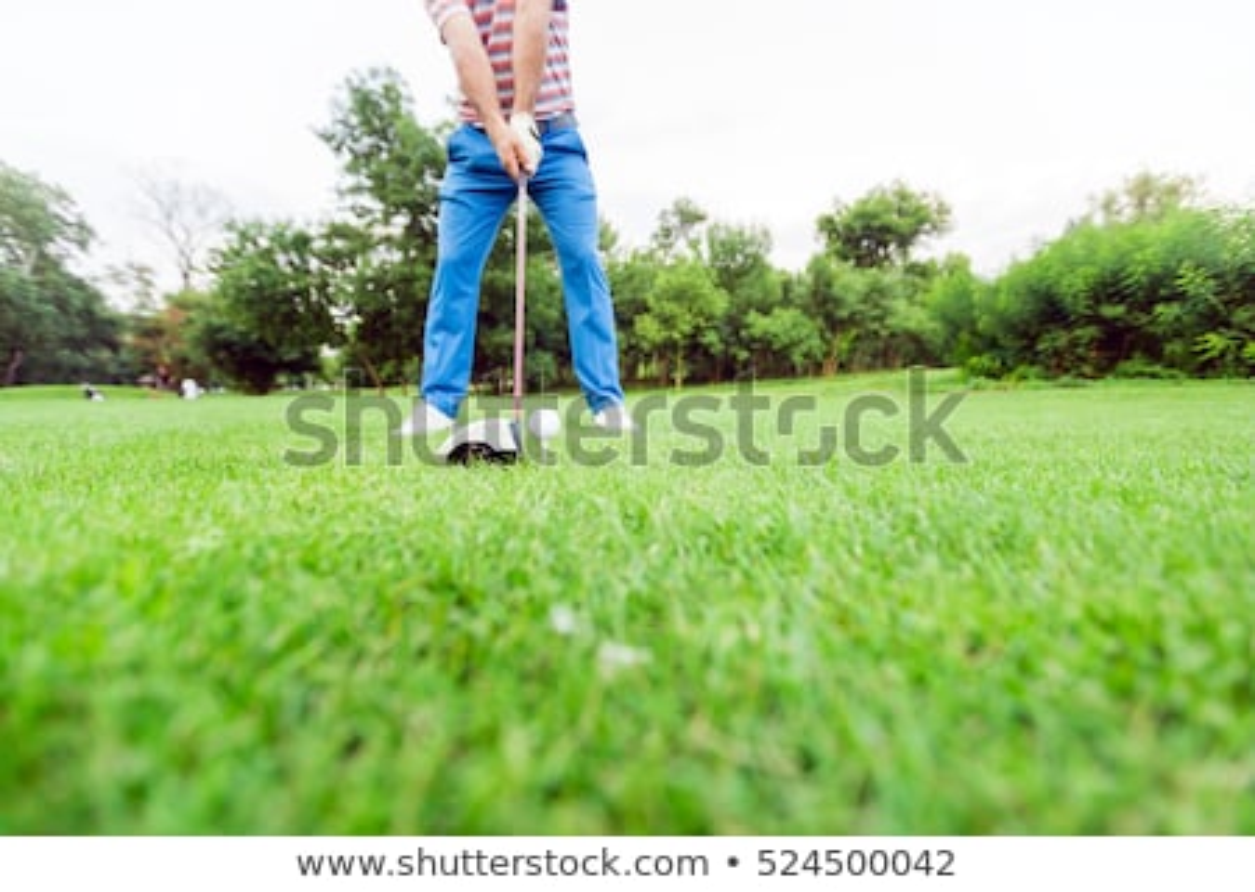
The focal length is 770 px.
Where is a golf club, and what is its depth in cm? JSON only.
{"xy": [500, 430], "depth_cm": 212.6}
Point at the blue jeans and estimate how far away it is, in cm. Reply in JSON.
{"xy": [475, 243], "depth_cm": 245.0}
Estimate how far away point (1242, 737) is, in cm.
78.0
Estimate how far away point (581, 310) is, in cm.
254.7
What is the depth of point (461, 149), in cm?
243.5
